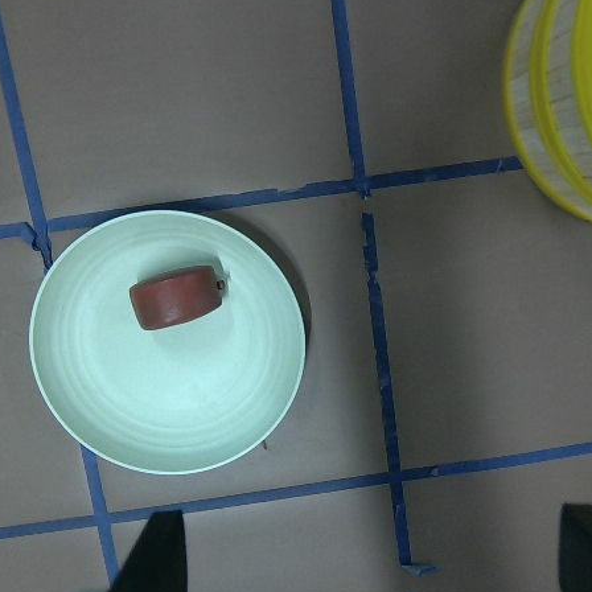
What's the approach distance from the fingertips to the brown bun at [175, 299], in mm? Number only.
269
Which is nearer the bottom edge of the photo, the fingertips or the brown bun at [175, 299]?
the fingertips
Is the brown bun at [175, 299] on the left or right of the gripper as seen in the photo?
left
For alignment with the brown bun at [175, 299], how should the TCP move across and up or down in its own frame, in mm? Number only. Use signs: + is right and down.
[-114, -33]
